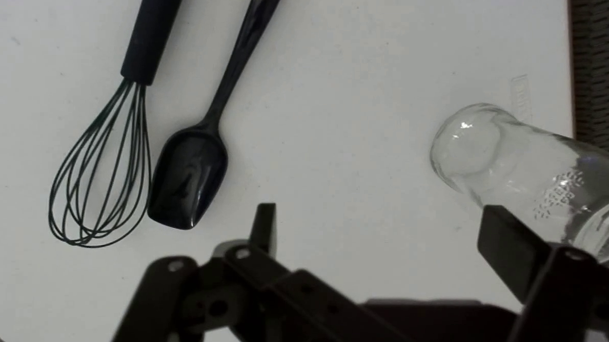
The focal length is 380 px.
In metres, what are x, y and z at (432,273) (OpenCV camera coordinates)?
(0.148, 0.118, 0.429)

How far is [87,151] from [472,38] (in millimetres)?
332

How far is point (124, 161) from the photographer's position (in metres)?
0.31

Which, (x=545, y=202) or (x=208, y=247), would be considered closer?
(x=545, y=202)

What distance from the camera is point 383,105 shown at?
0.33 m

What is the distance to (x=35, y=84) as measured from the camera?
0.28m

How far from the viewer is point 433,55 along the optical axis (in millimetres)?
323

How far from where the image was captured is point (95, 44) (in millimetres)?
275

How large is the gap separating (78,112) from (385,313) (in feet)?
0.95

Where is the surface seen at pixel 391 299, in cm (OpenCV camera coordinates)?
(10.1, 14.9, 43.3)

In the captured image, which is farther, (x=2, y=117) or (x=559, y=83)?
(x=559, y=83)

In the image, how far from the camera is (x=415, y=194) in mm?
379

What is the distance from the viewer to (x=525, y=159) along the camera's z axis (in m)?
0.28

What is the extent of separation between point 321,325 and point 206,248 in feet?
0.98

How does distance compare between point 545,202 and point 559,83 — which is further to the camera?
point 559,83

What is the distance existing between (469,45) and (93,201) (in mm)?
349

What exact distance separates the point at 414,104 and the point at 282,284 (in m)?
0.28

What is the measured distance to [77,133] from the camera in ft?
0.97

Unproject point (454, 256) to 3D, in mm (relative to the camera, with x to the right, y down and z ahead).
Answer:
(171, 98, 425)

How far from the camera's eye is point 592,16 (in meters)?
0.41
